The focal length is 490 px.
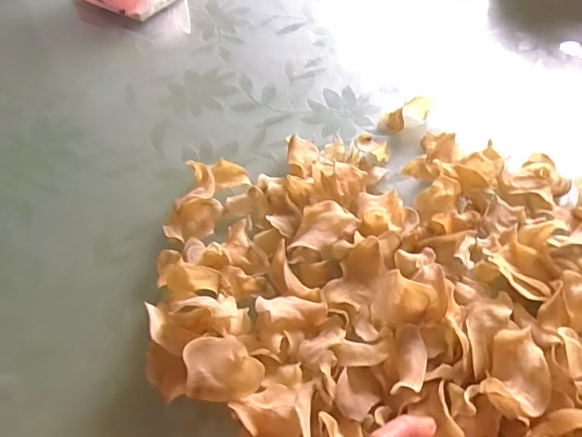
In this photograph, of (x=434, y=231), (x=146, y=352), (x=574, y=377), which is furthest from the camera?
(x=434, y=231)

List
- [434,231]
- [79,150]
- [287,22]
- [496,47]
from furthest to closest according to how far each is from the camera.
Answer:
[287,22] > [496,47] > [79,150] > [434,231]

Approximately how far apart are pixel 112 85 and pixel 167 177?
175 millimetres

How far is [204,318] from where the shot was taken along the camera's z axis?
34.4 centimetres

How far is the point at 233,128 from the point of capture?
0.503 meters

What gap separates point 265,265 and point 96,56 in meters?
0.389

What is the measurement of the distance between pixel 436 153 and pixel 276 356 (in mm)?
230

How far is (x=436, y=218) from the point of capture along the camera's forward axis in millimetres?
384

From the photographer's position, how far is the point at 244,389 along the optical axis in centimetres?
31.1

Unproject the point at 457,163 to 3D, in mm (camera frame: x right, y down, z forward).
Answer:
(146, -48, 426)

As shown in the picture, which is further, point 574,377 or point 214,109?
point 214,109

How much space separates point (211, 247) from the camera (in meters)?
0.382

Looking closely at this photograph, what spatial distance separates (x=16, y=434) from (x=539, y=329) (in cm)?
34.9

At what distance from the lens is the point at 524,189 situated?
40.9cm

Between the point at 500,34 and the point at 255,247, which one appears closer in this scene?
the point at 255,247

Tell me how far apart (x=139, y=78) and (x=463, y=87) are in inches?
14.46

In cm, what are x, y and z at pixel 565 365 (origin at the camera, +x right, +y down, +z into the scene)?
(16.8, 8.9, 29.8)

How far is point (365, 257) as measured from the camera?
36.5cm

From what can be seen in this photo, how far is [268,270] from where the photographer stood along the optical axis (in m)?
0.387

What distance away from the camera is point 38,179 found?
475 mm

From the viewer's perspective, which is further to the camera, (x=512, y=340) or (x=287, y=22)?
(x=287, y=22)

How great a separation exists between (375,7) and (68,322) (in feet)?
1.717

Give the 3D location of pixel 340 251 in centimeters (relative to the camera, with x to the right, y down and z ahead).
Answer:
(3.8, 2.5, 37.7)
